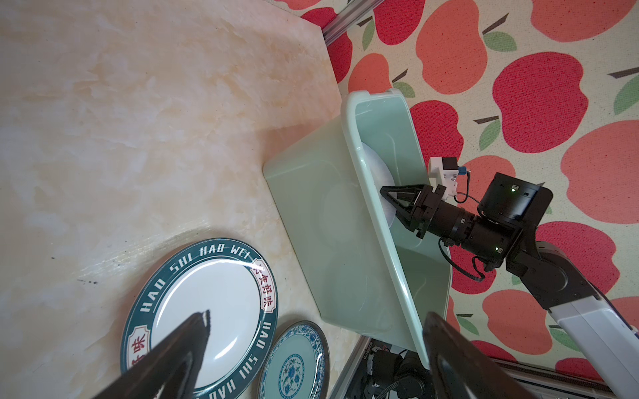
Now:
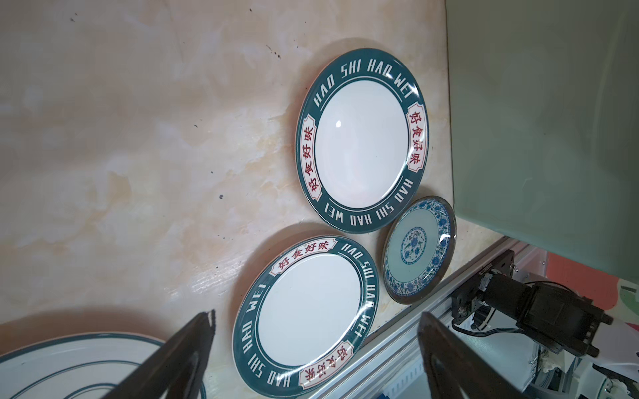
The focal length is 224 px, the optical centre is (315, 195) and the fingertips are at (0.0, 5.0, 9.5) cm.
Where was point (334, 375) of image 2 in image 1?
out of view
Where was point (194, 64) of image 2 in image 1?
out of view
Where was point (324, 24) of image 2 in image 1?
[148, 234]
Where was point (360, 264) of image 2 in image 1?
out of view
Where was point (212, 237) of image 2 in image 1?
out of view
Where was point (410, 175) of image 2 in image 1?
[267, 317]
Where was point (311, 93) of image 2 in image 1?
[137, 304]
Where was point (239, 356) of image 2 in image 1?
out of view
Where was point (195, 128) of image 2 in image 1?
out of view
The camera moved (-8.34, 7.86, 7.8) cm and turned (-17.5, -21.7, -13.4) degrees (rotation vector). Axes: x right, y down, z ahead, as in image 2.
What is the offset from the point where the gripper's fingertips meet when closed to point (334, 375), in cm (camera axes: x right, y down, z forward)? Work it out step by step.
In image 1: out of view, so can't triangulate
Depth by eye ≈ 29.7 cm
Right of the camera ≈ 2.6 cm
Down from the camera ≈ 22.4 cm
From the fingertips = (right, down, depth) - fingertips = (2.6, 22.4, 29.7) - (0.0, 5.0, 9.5) = (2.6, 17.4, 20.2) cm
Would closing now pinch that exact spot? no
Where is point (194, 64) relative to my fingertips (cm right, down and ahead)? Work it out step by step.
In image 1: out of view, so can't triangulate
Depth by eye ≈ 17.1 cm
Right of the camera ≈ -9.3 cm
Down from the camera ≈ -9.4 cm
From the fingertips = (right, down, depth) - fingertips = (-9.3, -9.4, 17.1) - (0.0, 5.0, 9.5) = (-9.3, -14.4, 7.6) cm
Would closing now pinch that exact spot? no
